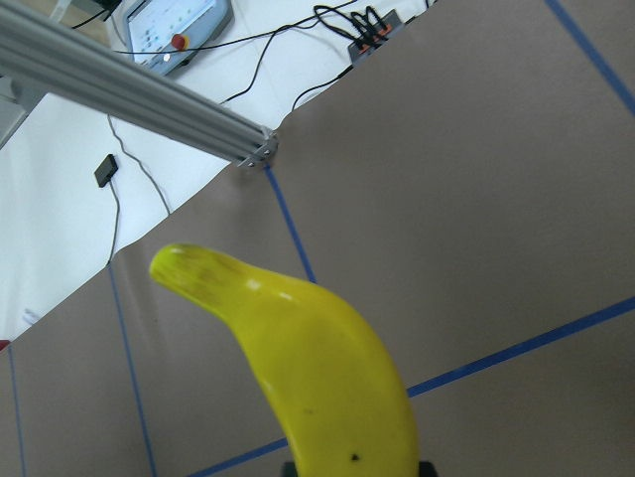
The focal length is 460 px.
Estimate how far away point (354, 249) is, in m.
0.573
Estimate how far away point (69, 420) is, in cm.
86.1
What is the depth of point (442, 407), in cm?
49.0
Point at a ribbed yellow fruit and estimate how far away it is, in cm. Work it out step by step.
Location: (324, 372)
Edges: (260, 384), (356, 312)
Apparent size = sqrt((356 - 260)**2 + (384 - 312)**2) = 120 px
Actual size ~ 3.6 cm
Distance = focal length * actual size / apparent size = 460 * 3.6 / 120 = 13.8 cm
